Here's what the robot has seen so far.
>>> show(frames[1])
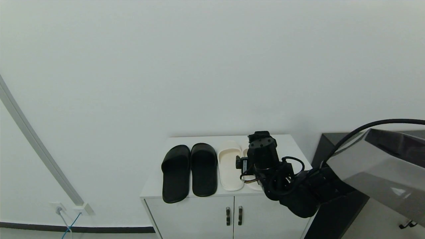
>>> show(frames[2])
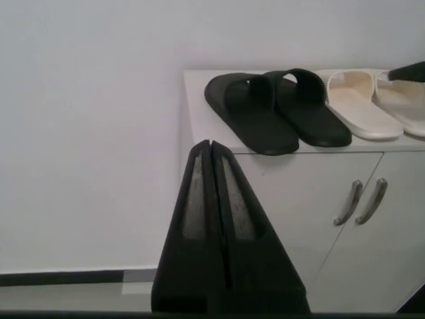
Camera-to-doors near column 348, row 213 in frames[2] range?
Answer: 385 millimeters
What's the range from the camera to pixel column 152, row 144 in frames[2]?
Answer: 549 millimeters
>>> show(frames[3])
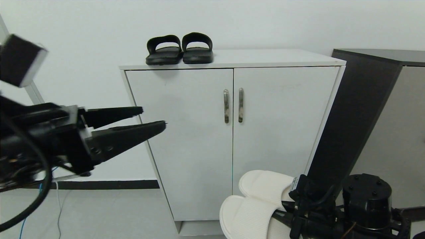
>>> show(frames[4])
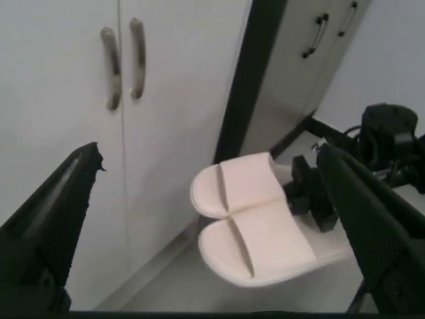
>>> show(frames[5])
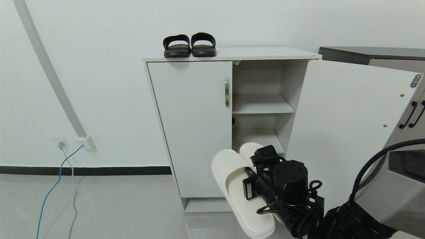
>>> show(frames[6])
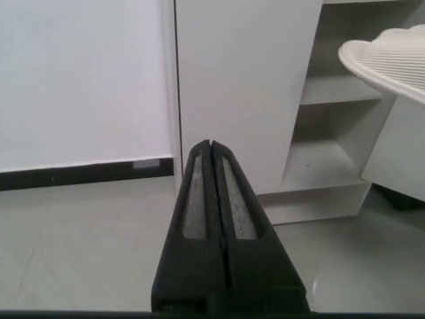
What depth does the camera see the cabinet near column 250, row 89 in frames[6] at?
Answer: 462 millimeters
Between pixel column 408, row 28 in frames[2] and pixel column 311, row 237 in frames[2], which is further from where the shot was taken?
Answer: pixel column 408, row 28 in frames[2]
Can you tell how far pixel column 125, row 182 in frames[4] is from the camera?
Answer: 303 millimeters
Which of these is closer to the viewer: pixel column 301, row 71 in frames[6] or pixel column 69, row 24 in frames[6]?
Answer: pixel column 301, row 71 in frames[6]
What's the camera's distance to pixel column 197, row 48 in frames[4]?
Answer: 329 millimeters
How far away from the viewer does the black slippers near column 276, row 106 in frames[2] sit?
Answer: 360 millimeters
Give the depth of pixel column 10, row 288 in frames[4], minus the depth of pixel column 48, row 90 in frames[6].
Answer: -541 millimeters
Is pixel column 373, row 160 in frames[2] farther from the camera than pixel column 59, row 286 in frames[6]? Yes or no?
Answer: no
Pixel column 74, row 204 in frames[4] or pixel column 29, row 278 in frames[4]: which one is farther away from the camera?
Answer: pixel column 74, row 204 in frames[4]
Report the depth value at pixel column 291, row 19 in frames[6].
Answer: 413 millimeters
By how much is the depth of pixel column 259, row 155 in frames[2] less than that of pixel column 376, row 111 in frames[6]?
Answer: 267 millimeters
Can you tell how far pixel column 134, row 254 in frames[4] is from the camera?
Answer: 388 millimeters
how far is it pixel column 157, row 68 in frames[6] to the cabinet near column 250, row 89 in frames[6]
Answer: 259 millimeters
